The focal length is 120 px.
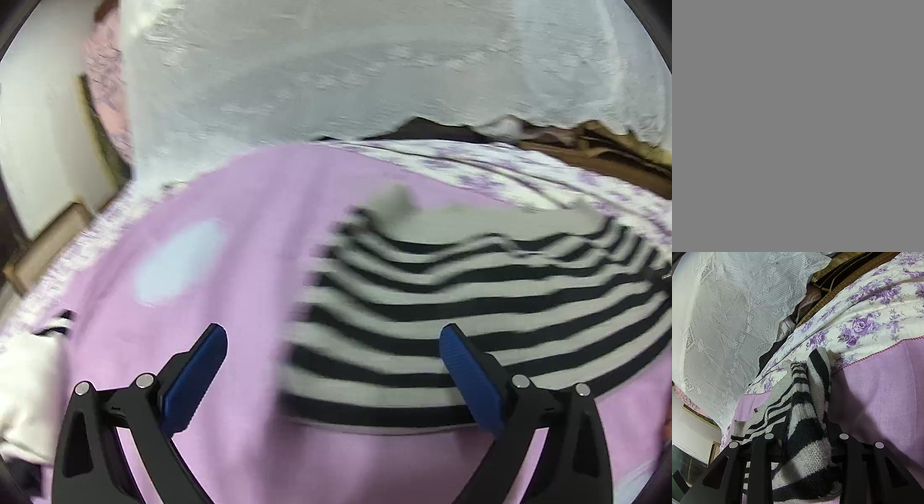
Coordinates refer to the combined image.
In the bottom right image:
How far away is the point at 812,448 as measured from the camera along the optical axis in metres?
0.064

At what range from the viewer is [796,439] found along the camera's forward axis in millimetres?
73

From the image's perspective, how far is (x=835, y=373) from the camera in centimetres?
15.5

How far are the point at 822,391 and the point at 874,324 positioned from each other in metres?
0.116

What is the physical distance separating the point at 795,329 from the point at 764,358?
27.7 centimetres

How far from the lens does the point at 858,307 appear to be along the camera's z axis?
0.501 feet

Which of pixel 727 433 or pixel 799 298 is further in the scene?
pixel 727 433

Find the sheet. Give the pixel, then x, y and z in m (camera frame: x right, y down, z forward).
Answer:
(873,315), at (0.106, -0.091, 0.128)

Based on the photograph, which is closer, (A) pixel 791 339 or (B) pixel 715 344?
(A) pixel 791 339

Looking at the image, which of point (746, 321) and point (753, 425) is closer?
point (753, 425)

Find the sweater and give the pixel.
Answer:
(806,426)

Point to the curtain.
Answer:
(728, 319)

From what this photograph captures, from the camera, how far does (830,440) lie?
0.238 ft

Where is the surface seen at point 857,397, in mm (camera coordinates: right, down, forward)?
(59, 19, 107)

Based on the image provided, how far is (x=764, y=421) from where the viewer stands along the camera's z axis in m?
0.245

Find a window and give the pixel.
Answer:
[674,457]

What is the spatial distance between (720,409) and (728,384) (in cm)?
33.3

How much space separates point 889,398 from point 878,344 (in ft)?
0.216

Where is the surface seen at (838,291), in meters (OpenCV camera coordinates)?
(0.135, -0.306, 0.322)

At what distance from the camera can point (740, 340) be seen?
1.752ft

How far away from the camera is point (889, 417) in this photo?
0.068m

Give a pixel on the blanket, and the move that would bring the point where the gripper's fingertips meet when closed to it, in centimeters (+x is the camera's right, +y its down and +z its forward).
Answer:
[903, 397], offset (7.0, -2.9, -6.2)
